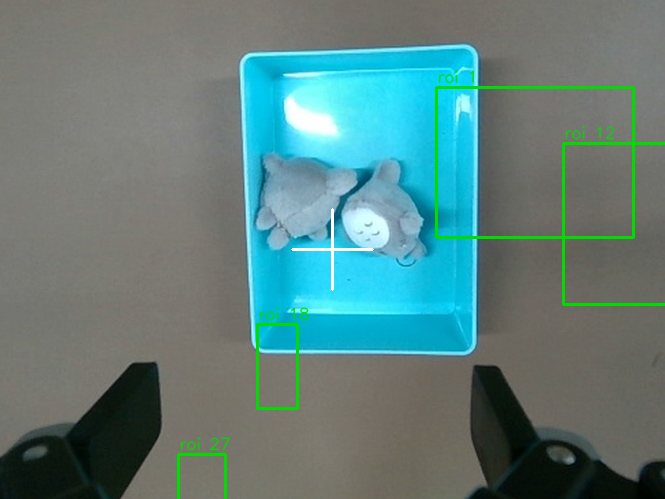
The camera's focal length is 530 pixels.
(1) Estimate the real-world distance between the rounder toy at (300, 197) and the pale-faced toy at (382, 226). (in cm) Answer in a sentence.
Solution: The distance from the rounder toy at (300, 197) to the pale-faced toy at (382, 226) is 9.7 cm.
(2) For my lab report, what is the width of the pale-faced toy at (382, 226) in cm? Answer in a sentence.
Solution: The real-world width of the pale-faced toy at (382, 226) is close to 8.3 cm.
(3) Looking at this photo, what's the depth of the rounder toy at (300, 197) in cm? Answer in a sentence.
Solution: The rounder toy at (300, 197) has a depth from the camera of 58.5 cm.
